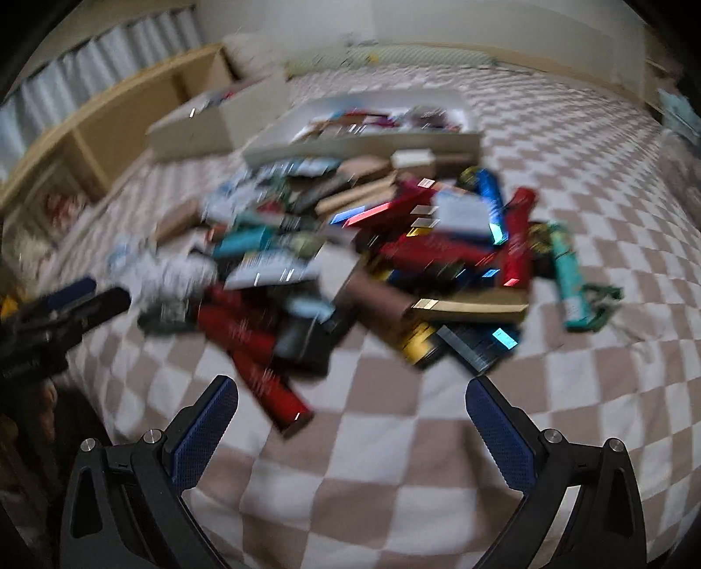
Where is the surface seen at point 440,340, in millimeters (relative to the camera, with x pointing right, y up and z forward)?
(51, -23, 150)

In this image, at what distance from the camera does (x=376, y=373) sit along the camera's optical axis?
5.92 inches

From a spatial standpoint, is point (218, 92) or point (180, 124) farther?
point (218, 92)

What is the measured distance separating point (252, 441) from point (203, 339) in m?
0.096

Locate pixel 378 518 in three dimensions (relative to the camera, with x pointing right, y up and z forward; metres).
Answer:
(0.012, -0.105, 0.099)

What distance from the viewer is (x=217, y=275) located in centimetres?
21.1

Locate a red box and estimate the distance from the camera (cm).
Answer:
(267, 385), 14.8 cm

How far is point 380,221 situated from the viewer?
0.201 meters

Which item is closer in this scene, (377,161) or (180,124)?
(377,161)

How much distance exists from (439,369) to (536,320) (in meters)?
0.077

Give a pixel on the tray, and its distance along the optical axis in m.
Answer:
[364,140], 0.262 m

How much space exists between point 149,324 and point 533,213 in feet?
1.208

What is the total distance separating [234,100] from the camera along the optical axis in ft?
1.289

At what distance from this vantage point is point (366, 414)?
0.135 metres

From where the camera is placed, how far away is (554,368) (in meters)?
0.126

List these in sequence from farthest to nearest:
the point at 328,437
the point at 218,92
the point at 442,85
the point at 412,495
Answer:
the point at 218,92 > the point at 442,85 > the point at 328,437 > the point at 412,495

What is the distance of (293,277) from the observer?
0.167 meters

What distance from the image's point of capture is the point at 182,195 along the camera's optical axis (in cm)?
36.8

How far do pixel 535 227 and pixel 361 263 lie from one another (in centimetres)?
14.3
